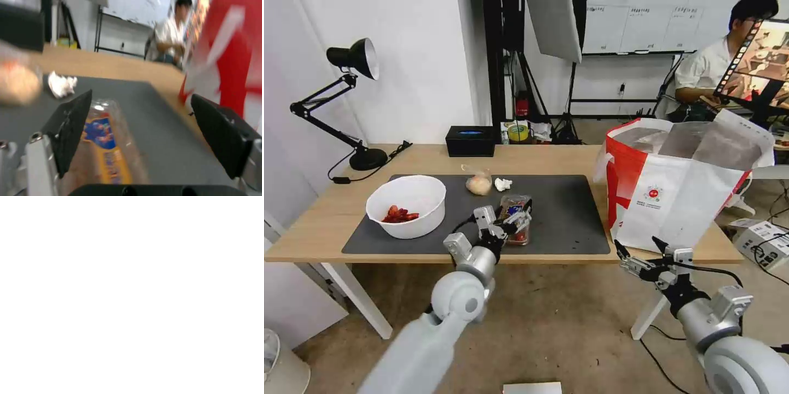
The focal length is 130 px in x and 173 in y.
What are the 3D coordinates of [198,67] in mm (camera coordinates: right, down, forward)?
(191, -66, 375)

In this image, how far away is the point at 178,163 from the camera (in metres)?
0.269

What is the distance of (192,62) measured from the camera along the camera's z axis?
0.390 m

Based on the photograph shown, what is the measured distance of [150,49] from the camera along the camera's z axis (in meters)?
2.221

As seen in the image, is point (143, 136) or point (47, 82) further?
point (47, 82)

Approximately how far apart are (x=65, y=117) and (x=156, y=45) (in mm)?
2129

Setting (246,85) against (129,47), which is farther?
(129,47)

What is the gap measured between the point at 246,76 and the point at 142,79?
35.5 centimetres

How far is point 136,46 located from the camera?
338.8 cm

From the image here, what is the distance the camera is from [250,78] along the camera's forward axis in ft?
0.847

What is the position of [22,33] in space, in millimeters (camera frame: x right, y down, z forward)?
(-347, -157, 418)

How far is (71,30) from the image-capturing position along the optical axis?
2.134 m

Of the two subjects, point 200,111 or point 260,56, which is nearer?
point 200,111

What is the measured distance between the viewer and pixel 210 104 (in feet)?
0.330

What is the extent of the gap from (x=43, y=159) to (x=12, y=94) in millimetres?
243

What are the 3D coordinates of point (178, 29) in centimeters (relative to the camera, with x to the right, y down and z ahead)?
(77.0, -83.2, 211.9)

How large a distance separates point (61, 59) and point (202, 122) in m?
0.503

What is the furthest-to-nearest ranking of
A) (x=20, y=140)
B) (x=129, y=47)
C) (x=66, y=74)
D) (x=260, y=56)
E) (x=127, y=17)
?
(x=129, y=47) → (x=127, y=17) → (x=66, y=74) → (x=260, y=56) → (x=20, y=140)

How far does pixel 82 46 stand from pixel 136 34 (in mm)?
1302

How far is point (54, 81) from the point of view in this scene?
29.8cm

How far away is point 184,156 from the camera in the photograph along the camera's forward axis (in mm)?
288

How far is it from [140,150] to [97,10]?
9.253 feet

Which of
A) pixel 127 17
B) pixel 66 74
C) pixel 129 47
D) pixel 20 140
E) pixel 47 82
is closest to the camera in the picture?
pixel 20 140
